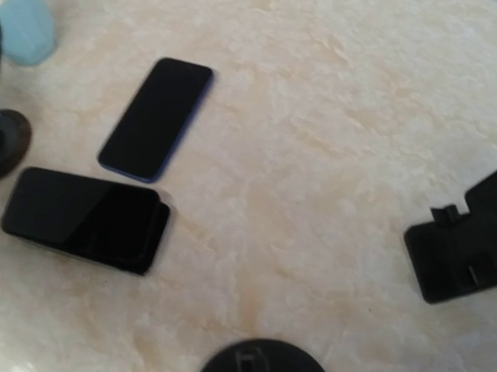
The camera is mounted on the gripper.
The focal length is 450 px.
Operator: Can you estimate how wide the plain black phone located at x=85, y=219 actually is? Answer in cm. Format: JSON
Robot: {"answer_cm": 7.4}
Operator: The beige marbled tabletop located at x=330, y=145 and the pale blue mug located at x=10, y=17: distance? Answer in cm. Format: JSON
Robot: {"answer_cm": 36.3}
